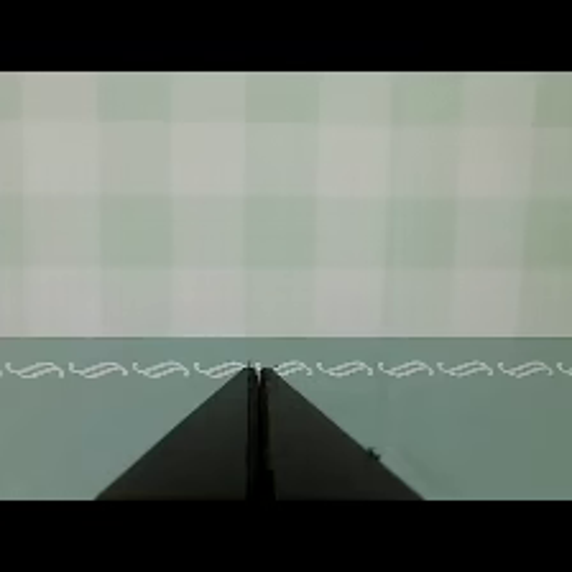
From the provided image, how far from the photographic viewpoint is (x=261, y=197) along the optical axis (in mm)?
337

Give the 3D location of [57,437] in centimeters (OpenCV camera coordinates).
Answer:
(-11.9, 8.1, 35.0)

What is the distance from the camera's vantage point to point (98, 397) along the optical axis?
1.140ft

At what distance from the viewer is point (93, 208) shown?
33.5 centimetres

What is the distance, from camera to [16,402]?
13.73 inches

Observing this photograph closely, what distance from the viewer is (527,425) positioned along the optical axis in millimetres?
362

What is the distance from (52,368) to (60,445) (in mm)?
45

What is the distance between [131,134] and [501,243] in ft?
0.70

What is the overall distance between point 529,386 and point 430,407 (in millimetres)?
60

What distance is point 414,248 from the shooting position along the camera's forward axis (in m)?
0.34

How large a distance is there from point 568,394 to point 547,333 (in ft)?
0.13

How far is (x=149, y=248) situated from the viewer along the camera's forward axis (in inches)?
13.35

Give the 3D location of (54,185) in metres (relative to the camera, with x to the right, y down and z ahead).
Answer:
(-0.115, -0.060, 0.332)

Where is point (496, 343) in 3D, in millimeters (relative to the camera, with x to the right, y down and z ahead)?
(133, 27, 354)

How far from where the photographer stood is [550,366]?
357 millimetres

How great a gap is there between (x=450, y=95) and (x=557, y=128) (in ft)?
0.20

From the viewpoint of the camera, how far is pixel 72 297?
34.2 centimetres

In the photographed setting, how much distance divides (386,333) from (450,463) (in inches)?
3.49
